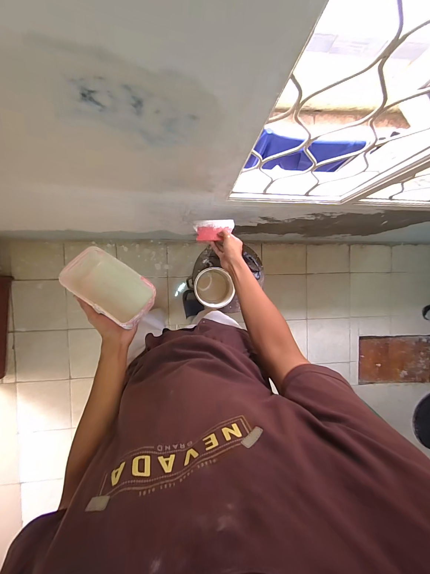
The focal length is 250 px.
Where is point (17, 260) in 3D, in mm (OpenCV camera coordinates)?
(-1120, -148, 1401)

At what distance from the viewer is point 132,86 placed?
328 millimetres

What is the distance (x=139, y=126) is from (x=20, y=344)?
1577mm

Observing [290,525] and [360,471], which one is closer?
[290,525]

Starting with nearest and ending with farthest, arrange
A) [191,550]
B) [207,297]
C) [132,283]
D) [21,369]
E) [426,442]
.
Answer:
[191,550] < [132,283] < [207,297] < [21,369] < [426,442]

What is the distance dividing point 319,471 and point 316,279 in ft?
4.986

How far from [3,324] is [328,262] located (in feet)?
6.454

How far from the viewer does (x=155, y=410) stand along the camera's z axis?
33.8cm

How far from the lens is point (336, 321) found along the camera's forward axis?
162.7 cm

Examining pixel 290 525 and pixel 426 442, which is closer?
pixel 290 525

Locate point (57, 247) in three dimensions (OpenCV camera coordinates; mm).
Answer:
(-893, -224, 1402)

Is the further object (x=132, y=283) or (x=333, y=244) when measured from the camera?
(x=333, y=244)

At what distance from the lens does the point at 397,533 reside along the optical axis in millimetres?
173

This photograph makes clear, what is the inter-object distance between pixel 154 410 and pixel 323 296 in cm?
149.7

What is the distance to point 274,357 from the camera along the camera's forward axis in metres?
0.447

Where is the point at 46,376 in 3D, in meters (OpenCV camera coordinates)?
(-1.013, 0.536, 1.488)

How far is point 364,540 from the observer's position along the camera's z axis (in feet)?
0.567

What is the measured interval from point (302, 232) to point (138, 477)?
1331 millimetres

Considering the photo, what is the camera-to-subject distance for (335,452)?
0.228 m

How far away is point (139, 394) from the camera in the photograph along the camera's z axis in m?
0.377

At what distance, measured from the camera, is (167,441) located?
0.942ft

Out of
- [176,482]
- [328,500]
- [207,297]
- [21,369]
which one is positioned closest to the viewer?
[328,500]

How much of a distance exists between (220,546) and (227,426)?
0.113m
